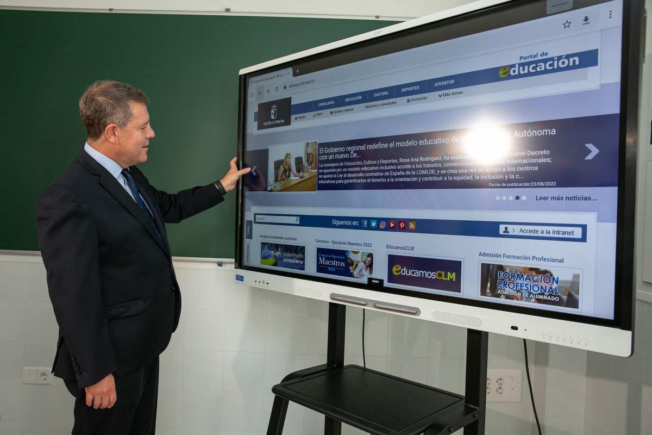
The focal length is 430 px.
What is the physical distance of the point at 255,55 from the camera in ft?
7.59

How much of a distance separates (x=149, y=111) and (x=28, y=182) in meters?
0.77

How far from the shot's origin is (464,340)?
222 cm

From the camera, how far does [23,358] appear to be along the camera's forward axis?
235 cm

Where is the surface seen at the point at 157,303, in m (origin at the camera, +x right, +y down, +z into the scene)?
(-0.62, 0.32, 1.60)

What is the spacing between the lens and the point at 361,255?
60.6 inches

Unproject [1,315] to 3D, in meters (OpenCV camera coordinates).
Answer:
(-1.76, 0.53, 2.35)

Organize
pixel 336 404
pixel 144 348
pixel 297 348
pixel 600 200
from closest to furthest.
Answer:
pixel 600 200 → pixel 336 404 → pixel 144 348 → pixel 297 348

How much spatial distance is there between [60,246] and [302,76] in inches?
42.1

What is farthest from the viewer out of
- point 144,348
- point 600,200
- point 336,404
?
point 144,348

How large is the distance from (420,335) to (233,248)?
1099 millimetres

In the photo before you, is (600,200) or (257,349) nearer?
(600,200)

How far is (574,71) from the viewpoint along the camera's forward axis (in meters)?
1.11

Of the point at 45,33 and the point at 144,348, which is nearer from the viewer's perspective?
the point at 144,348

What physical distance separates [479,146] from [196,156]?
5.21 ft

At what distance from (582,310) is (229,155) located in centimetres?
182

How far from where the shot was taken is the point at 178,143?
234 cm

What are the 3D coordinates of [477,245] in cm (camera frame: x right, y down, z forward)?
(44, 8, 126)

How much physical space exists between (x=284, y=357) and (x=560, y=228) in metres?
1.64

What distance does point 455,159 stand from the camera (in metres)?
1.31

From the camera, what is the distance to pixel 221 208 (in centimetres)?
236

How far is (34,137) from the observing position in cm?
236

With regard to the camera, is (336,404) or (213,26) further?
(213,26)
